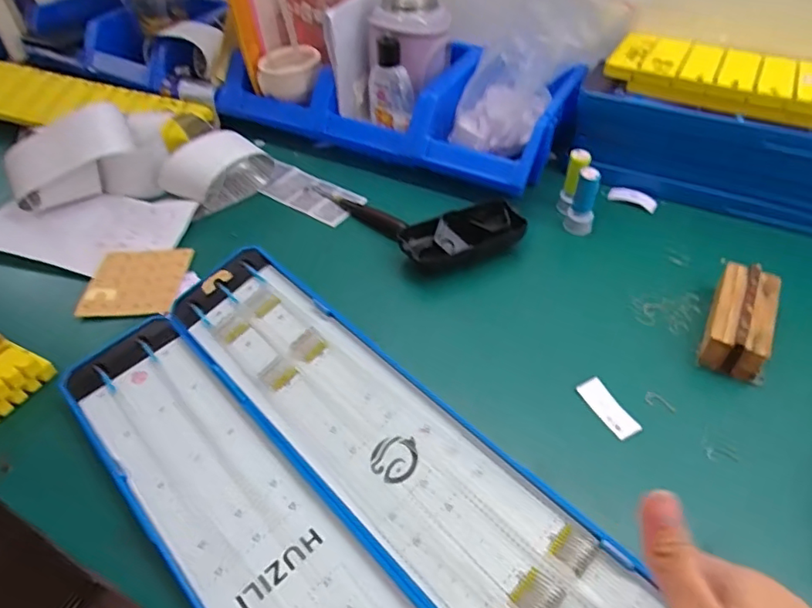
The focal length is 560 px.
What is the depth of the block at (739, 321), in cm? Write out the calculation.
Edges: (758, 265), (728, 375)
Actual size ≈ 8.7 cm
Size in the image = √((758 − 728)² + (375 − 265)²) = 114 px
Depth = focal length × actual size ÷ size in the image = 560 × 8.7 ÷ 114 = 42.7 cm
